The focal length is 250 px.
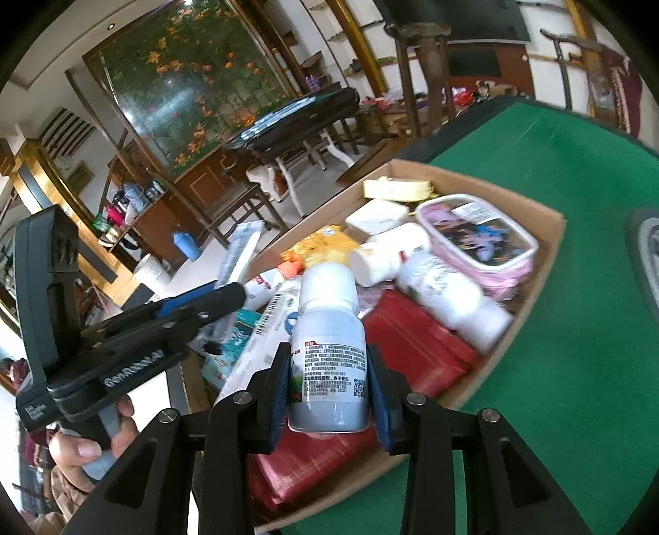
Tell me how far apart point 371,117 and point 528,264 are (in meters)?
2.464

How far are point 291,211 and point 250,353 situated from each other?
1.981m

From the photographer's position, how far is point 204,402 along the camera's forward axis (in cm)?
16.9

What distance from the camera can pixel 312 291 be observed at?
0.390 feet

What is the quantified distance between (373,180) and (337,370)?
0.210 meters

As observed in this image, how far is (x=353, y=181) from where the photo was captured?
924 millimetres

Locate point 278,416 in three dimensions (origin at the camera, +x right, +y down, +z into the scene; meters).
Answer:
(-0.016, 0.045, 0.077)

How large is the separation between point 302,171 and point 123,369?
2.780 metres

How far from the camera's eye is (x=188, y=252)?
7.438 feet

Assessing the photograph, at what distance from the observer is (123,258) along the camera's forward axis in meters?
2.180

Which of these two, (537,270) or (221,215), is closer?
(537,270)

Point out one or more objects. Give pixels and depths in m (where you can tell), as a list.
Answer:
- green table (597, 329)
- red packet (416, 346): 0.138 m
- pink pouch (478, 231): 0.152 m
- white-capped bottle (330, 342): 0.099 m

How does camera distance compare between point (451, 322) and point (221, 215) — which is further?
point (221, 215)

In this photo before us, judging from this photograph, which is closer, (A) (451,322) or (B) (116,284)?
(A) (451,322)

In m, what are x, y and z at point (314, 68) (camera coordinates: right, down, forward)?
(-0.147, -2.764, 2.347)

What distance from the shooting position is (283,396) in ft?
0.292

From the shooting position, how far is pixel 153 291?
2222 mm

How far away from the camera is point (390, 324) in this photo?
0.501ft
